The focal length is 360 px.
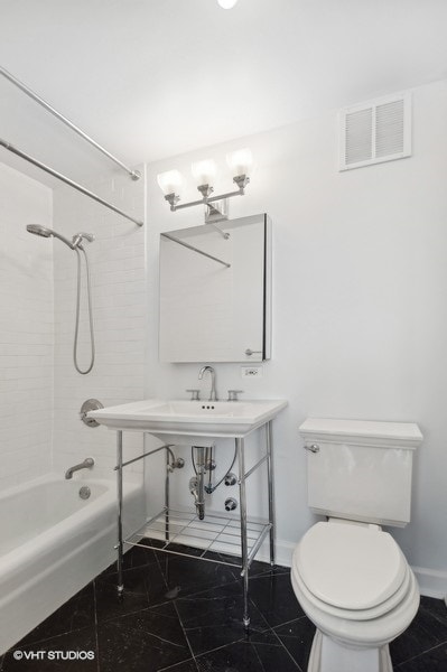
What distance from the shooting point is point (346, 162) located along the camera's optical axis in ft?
5.98

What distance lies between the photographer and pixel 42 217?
2.52 meters

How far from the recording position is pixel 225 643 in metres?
1.38

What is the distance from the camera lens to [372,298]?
5.75 feet

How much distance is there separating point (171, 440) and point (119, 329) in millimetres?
960

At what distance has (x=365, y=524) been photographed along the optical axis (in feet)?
5.06

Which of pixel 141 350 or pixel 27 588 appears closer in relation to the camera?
pixel 27 588

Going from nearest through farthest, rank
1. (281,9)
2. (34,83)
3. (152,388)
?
(281,9) → (34,83) → (152,388)

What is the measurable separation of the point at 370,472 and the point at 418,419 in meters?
0.36

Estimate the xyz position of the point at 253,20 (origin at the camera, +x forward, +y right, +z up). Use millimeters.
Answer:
(1362, 114, 1193)

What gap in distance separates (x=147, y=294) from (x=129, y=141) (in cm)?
89

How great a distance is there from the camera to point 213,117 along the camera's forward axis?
1898 millimetres

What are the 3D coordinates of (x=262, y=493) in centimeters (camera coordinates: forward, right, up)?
(196, 21, -86)

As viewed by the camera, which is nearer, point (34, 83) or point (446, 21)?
point (446, 21)

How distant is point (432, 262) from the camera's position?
5.46 ft

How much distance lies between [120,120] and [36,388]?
1742mm

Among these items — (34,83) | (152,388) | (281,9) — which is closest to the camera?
(281,9)

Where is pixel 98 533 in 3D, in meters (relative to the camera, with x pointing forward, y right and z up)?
(1.83, -0.64, -1.00)

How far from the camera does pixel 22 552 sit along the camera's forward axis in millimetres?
1440

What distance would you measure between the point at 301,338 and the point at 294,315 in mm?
132

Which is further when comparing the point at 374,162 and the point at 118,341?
the point at 118,341

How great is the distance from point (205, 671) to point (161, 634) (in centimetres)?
25

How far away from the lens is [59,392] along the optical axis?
8.29 feet
